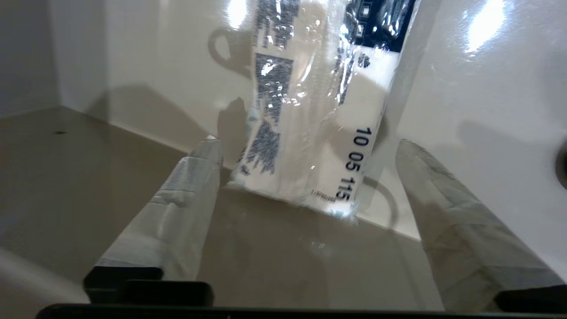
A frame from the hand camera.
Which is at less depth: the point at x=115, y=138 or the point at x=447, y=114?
Should be the point at x=447, y=114.
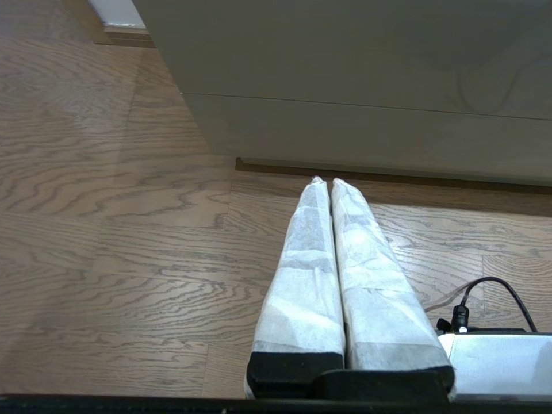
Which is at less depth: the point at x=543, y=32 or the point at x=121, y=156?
Should be the point at x=543, y=32.
